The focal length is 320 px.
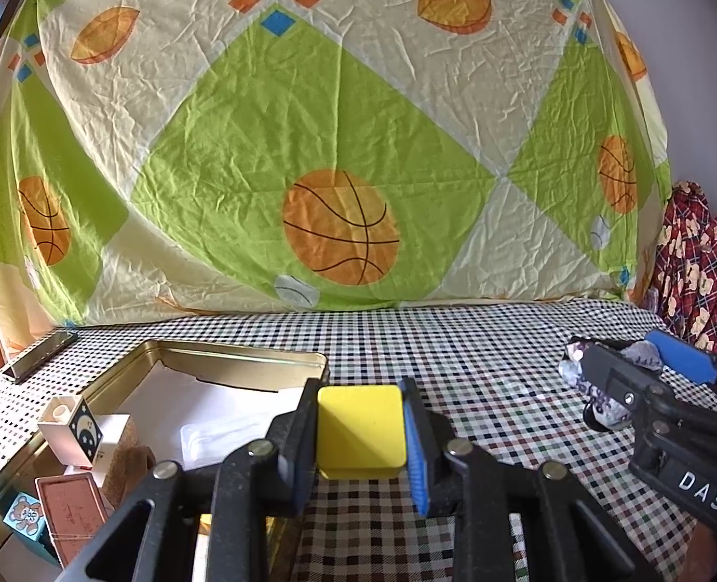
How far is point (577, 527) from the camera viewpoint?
0.045 meters

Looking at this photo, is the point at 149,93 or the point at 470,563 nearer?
the point at 470,563

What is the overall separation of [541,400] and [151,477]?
31.0cm

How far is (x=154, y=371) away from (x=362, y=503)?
242 millimetres

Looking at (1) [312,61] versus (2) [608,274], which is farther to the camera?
(2) [608,274]

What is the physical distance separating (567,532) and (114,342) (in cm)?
52.5

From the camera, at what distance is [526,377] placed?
294mm

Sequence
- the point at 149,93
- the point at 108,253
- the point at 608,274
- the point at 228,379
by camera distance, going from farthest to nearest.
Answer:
the point at 608,274 → the point at 108,253 → the point at 149,93 → the point at 228,379

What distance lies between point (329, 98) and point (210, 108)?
15.6cm

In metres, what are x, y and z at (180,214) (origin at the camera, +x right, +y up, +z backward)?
(-0.243, 0.108, -0.378)

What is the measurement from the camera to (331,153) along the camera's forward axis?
1.242 feet

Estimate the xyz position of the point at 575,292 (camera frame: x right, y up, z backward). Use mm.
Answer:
(402, 3, -491)

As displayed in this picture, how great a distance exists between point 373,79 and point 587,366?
405mm

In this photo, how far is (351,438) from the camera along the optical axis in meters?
0.095

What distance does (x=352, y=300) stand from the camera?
46.1 cm

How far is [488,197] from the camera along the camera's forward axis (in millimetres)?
426

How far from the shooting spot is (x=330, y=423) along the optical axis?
0.098 m

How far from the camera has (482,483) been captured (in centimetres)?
6.1

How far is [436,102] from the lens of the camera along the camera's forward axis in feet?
1.233

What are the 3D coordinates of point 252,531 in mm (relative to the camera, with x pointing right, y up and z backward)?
(-21, -48, -47)

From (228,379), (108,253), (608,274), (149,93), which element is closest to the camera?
(228,379)

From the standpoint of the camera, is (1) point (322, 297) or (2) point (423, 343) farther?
(1) point (322, 297)

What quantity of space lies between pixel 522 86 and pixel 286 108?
36.2 centimetres
